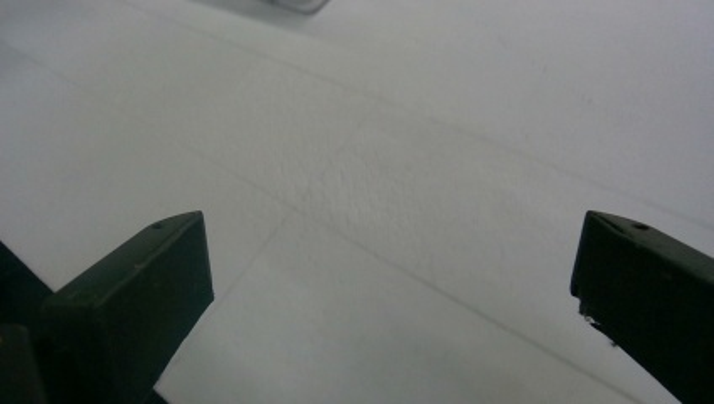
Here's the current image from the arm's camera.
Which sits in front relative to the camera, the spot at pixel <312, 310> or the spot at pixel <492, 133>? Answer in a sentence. Between the spot at pixel <312, 310> and the spot at pixel <492, 133>, the lens is nearest to the spot at pixel <312, 310>.
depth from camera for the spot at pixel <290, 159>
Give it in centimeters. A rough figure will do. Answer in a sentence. From the lens, the spot at pixel <290, 159> is about 23 cm away.
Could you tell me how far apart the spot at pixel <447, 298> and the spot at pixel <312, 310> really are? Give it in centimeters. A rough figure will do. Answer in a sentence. The real-world distance between the spot at pixel <447, 298> and the spot at pixel <312, 310> is approximately 7 cm.
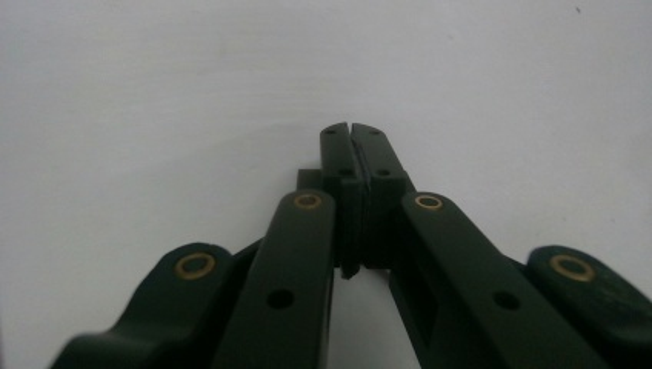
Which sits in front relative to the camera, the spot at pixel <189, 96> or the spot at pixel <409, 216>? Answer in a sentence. Between the spot at pixel <189, 96> and the spot at pixel <409, 216>, the lens is nearest to the spot at pixel <409, 216>.
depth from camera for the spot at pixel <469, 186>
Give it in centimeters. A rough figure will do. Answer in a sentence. From the lens, the spot at pixel <469, 186> is about 12 cm away.
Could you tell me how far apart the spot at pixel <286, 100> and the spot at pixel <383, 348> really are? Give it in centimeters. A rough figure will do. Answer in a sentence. The real-world distance between the spot at pixel <286, 100> and the spot at pixel <383, 348> is approximately 9 cm.
